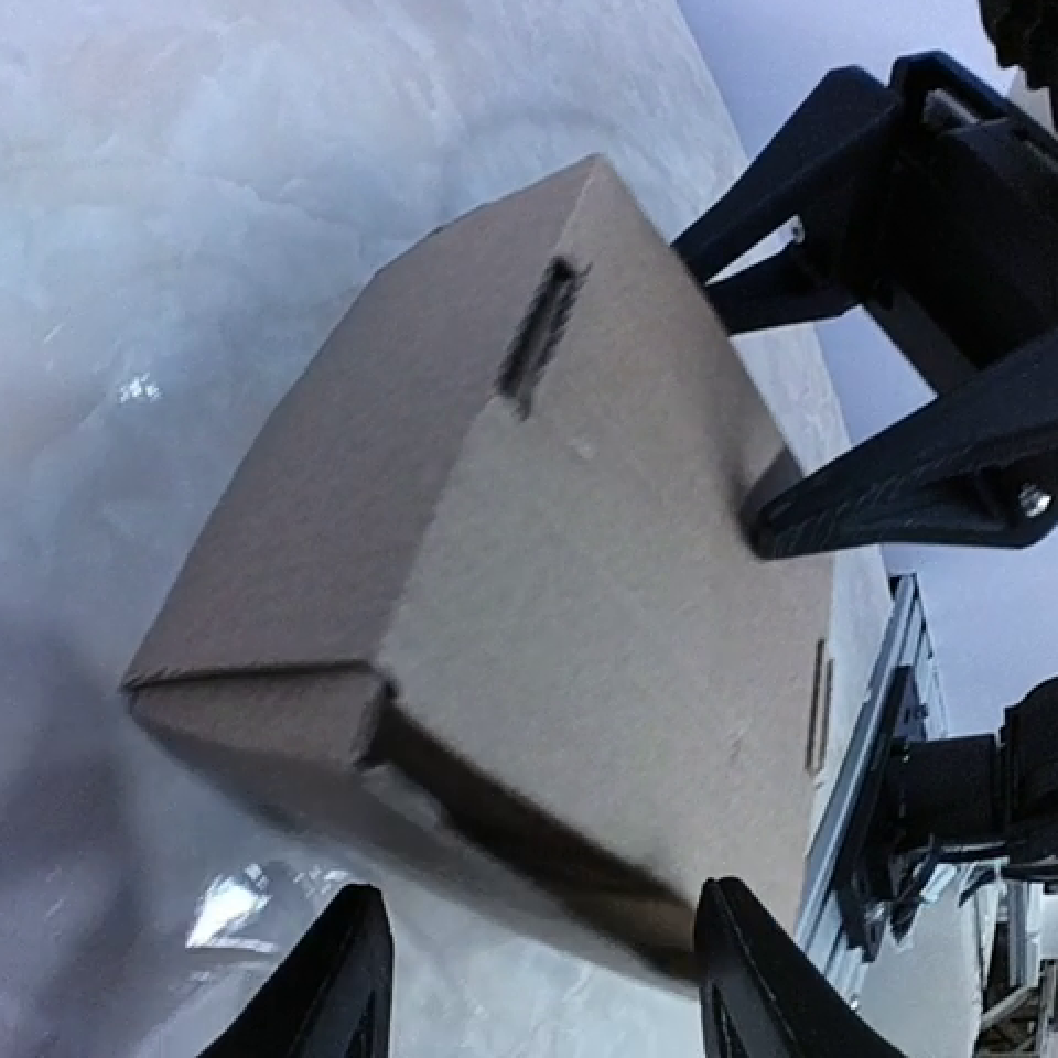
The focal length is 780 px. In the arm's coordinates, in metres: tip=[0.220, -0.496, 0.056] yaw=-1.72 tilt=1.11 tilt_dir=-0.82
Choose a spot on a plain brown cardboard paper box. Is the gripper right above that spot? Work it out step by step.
Plain brown cardboard paper box: pixel (472, 622)
Spot straight below the gripper: (540, 915)
Error right in the picture ≈ -0.024 m
Error up in the picture ≈ 0.035 m
Picture right, in the arm's axes = (cos(yaw), sin(yaw)) = (cos(-1.72), sin(-1.72)) = (-0.149, -0.989)
Picture up, in the arm's axes = (-sin(yaw), cos(yaw)) = (0.989, -0.149)
Move = error right · picture right + error up · picture up = -0.024 · (-0.149, -0.989) + 0.035 · (0.989, -0.149) = (0.038, 0.019) m
Target = tip + move = (0.220, -0.496) + (0.038, 0.019) = (0.258, -0.477) m
Length of the move = √(0.038² + 0.019²) = 0.042 m
Lined up (within 0.02 m)? 0.042 ≥ 0.02, so no
